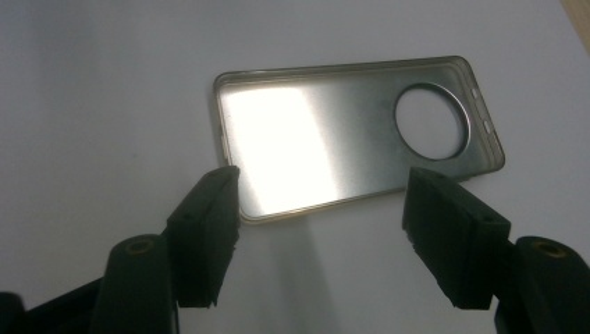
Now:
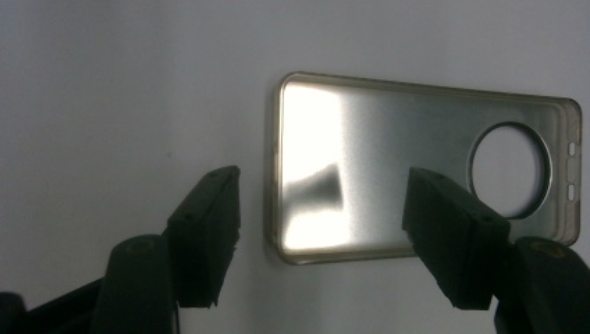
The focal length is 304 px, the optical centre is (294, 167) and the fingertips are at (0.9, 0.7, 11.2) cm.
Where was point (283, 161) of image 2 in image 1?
[231, 142]
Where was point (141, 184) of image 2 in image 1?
[115, 183]
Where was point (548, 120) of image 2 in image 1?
[448, 76]
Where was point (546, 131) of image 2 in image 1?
[449, 85]
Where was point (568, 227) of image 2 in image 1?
[496, 155]
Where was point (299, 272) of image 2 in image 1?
[270, 230]
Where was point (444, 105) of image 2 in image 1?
[357, 80]
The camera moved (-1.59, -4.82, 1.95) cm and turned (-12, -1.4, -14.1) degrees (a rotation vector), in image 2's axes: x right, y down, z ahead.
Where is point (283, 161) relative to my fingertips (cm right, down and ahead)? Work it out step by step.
Same point in image 1: (231, 142)
Lens distortion: small
Corrected for the turn = (231, 142) rotated by (12, 1.4, 14.1) degrees = (252, 62)
Shift in y = 62 − 161 = -99 px
Pixels from centre = 62 − 167 = -105 px
Depth = (focal length × move down − pixels from centre × move ahead) ÷ shift = (304 × (-4.82) − (-105) × 1.95) ÷ (-99) = (-1465.28 − (-204.75)) ÷ (-99) = -1260.53 ÷ (-99) = 12.7 cm
Right of the camera = (x − centre x) × depth ÷ focal length = (283 − 294) × 12.7 ÷ 304 = -0.5 cm
Down from the camera = (y − centre y) × depth ÷ focal length = (161 − 167) × 12.7 ÷ 304 = -0.3 cm
Offset = (right, down, depth) − fingertips = (-0.5, -0.3, 12.7) − (0.9, 0.7, 11.2) = (-1.4, -1.0, 1.5) cm
Is that point where the fingertips would close? no
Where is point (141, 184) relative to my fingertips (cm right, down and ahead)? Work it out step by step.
Same point in image 1: (115, 183)
Lens distortion: small
Corrected for the turn = (115, 183) rotated by (12, 1.4, 14.1) degrees = (130, 76)
Shift in y = 76 − 184 = -108 px
Pixels from centre = 76 − 167 = -91 px
Depth = (focal length × move down − pixels from centre × move ahead) ÷ shift = (304 × (-4.82) − (-91) × 1.95) ÷ (-108) = (-1465.28 − (-177.45)) ÷ (-108) = -1287.83 ÷ (-108) = 11.9 cm
Right of the camera = (x − centre x) × depth ÷ focal length = (141 − 294) × 11.9 ÷ 304 = -6.0 cm
Down from the camera = (y − centre y) × depth ÷ focal length = (184 − 167) × 11.9 ÷ 304 = 0.7 cm
Offset = (right, down, depth) − fingertips = (-6.0, 0.7, 11.9) − (0.9, 0.7, 11.2) = (-6.9, 0.0, 0.7) cm
Is that point where the fingertips would close? no
